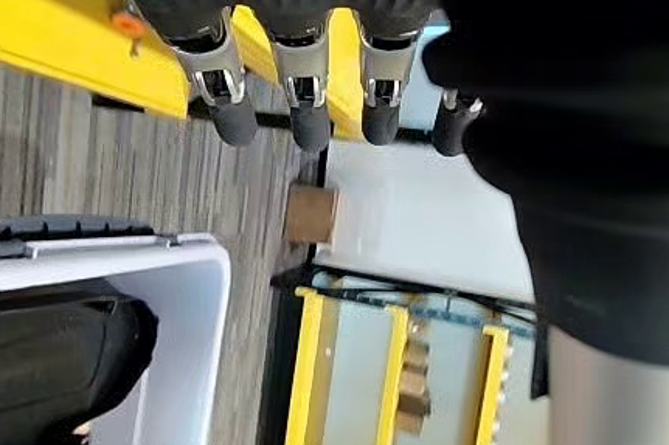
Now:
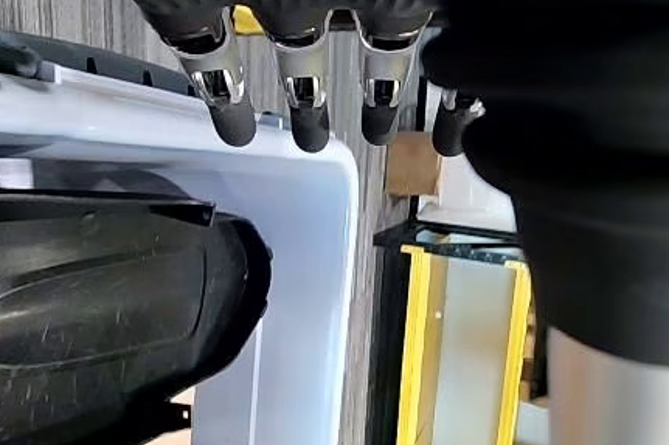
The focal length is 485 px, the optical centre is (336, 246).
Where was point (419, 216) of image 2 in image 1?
[316, 260]
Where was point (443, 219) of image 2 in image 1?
[337, 263]
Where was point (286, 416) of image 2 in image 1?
out of view
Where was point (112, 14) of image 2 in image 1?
[31, 99]
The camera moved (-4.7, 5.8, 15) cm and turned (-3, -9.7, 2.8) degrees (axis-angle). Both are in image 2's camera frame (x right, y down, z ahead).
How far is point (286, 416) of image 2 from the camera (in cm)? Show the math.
Match in image 1: out of view, so can't triangulate
Depth by eye ≈ 40.8 cm
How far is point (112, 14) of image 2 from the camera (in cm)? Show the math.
Match in image 1: (31, 99)
Lens distortion: small
With the camera's turn undone = (31, 99) rotated by (3, 9.7, -2.8) degrees = (125, 97)
Parallax in y = 97 − 14 = 83 px
Pixels from centre = 97 − 246 = -149 px
Depth = (focal length × move down − pixels from centre × move ahead) / parallax = (485 × 5.8 − (-149) × 15) / 83 = (2813 − (-2235)) / 83 = 5048 / 83 = 60.8 cm
